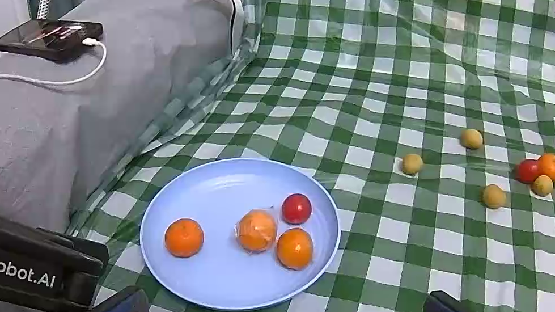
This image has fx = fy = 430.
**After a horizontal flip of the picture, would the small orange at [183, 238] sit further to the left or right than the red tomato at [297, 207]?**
right

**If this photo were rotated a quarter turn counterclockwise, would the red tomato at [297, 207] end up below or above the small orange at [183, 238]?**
above

